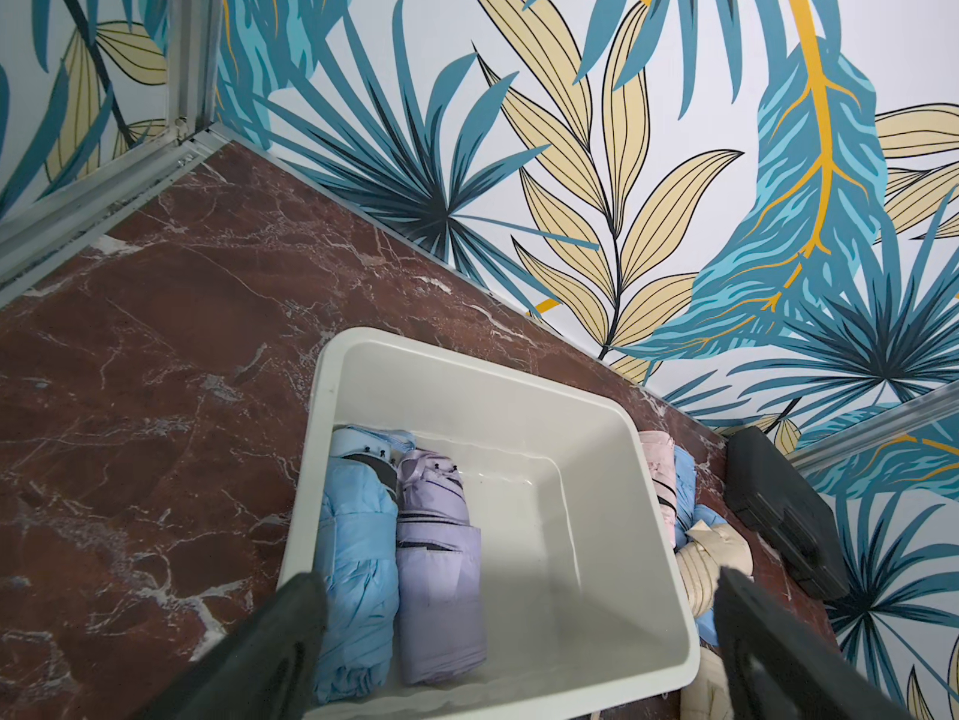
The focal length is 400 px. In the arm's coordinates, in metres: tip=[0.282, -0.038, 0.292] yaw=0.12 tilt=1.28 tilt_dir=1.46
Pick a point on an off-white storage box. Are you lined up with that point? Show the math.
Off-white storage box: pixel (586, 608)
Where the gripper would land if lowered straight down: (260, 690)
Gap right in the image ~ 0.248 m
Gap up in the image ~ 0.065 m
Image right, in the arm's axes = (cos(yaw), sin(yaw)) = (cos(0.12), sin(0.12)) = (0.993, 0.120)
Image up, in the arm's axes = (-sin(yaw), cos(yaw)) = (-0.120, 0.993)
Move = gap right * image right + gap up * image up = 0.248 * (0.993, 0.120) + 0.065 * (-0.120, 0.993) = (0.238, 0.094) m
Goal = tip + move = (0.282, -0.038) + (0.238, 0.094) = (0.520, 0.056) m
Length of the move = sqrt(0.238**2 + 0.094**2) = 0.256 m
Lined up (within 0.02 m)? 0.256 >= 0.02, so no
